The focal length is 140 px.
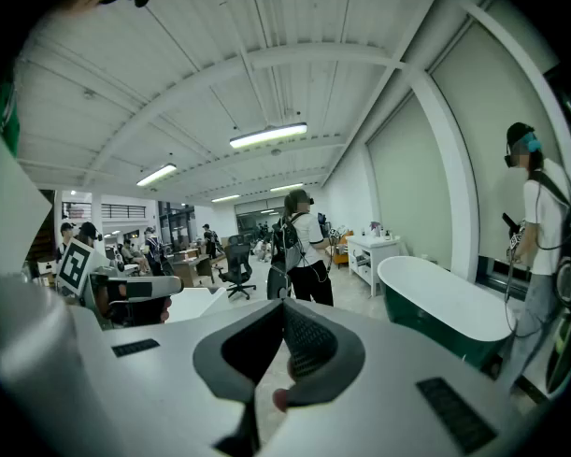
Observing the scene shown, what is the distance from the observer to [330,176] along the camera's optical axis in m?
4.392

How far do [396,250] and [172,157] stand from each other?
159.39 inches

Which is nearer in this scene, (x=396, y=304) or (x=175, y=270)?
(x=396, y=304)

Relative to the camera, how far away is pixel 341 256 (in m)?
2.995

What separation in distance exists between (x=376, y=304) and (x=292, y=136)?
3.061m

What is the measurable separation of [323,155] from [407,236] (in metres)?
2.827

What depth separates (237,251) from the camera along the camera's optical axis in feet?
7.199

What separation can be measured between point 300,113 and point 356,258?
2.309 meters

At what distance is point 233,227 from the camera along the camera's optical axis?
4.222 m

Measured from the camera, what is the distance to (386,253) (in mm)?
1648

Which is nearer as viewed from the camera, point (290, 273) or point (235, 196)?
point (290, 273)

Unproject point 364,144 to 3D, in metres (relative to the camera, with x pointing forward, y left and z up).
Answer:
(2.286, -1.506, 1.630)

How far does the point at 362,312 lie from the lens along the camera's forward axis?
1408mm

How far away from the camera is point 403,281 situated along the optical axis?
1098 millimetres

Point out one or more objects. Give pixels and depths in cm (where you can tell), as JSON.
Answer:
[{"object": "dark green bathtub", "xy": [447, 312]}, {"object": "standing person", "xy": [302, 245], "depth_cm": 117.1}]

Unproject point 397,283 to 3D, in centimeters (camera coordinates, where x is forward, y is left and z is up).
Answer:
(110.1, -108.8, -53.3)

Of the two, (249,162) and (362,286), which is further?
(249,162)

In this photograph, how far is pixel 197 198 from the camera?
4080mm
